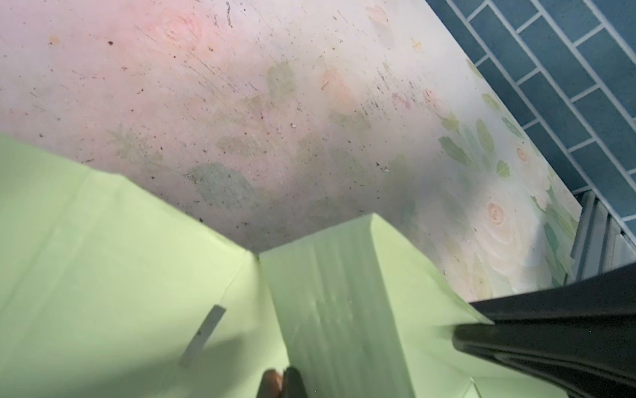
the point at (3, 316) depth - 7 centimeters
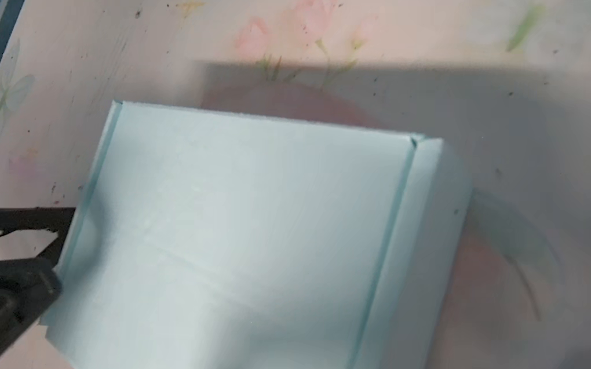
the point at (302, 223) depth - 11 centimeters
